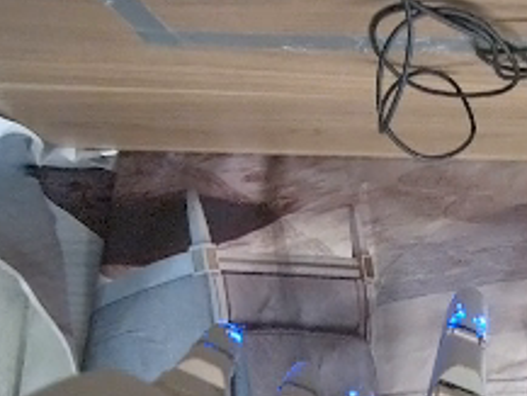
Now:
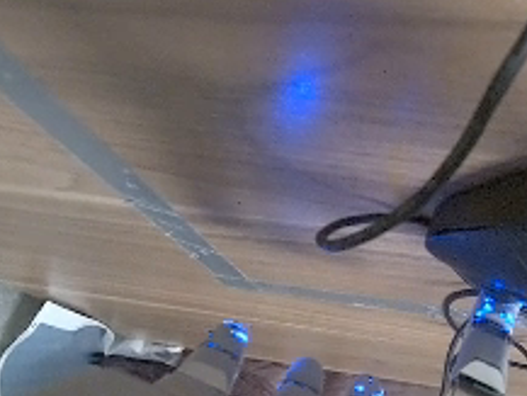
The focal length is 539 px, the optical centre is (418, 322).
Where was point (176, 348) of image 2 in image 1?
[110, 151]
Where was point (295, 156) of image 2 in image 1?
out of view
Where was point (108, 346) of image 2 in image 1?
[38, 155]
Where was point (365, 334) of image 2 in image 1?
[300, 90]
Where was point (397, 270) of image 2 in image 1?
out of view
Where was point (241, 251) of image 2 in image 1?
out of view
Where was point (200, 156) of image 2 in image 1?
out of view
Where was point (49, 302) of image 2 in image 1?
out of view
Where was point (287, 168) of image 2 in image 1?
out of view
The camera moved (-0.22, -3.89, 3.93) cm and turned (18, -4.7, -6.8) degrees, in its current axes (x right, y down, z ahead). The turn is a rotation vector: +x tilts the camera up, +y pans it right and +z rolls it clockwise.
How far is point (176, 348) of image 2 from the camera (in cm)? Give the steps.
Same point in image 1: (110, 151)
Lens distortion: small, but non-square pixels can throw off triangulation
Estimated depth ≈ 56.2 cm
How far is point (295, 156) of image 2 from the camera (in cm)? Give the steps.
Same point in image 1: out of view, so can't triangulate
Estimated depth ≈ 16.9 cm
